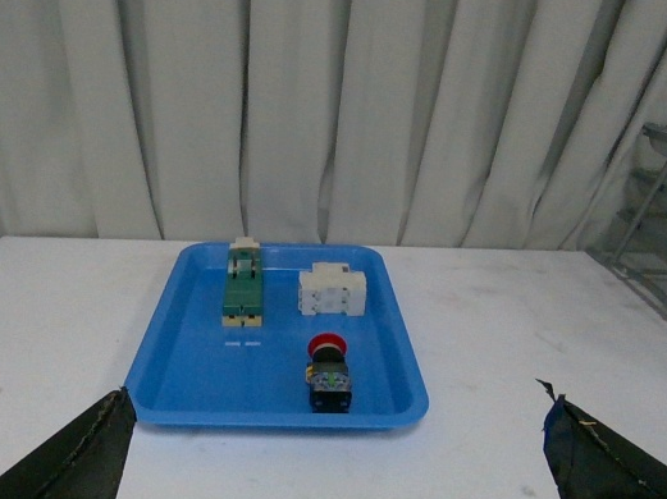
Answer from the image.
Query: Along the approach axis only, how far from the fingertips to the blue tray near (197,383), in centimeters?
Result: 30.7 centimeters
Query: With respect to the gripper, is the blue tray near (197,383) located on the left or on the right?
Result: Left
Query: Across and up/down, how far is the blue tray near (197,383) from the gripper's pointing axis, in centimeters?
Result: 9.4 centimeters to the left; 26.0 centimeters down
